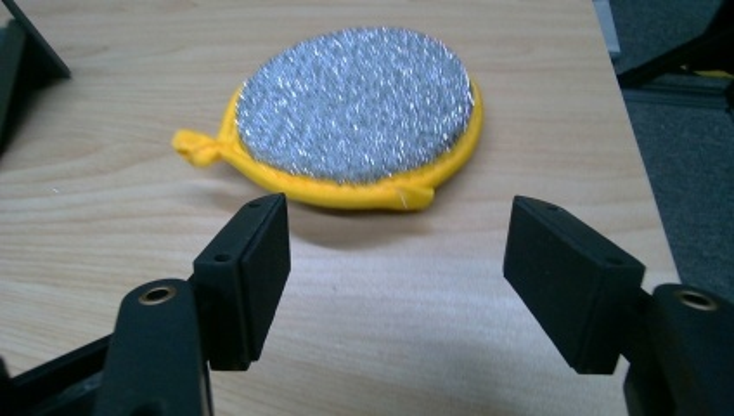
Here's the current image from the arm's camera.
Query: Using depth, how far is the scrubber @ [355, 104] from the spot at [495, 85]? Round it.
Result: 9 centimeters
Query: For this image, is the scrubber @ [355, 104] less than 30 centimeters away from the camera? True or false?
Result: true
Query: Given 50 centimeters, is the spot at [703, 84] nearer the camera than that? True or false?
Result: false
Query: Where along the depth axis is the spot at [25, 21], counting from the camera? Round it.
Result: 23 centimeters
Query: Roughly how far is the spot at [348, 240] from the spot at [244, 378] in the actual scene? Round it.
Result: 6 centimeters
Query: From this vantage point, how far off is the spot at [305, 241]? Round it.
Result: 16 centimeters
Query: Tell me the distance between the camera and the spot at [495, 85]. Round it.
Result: 21 centimeters
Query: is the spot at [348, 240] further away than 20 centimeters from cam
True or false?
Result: false
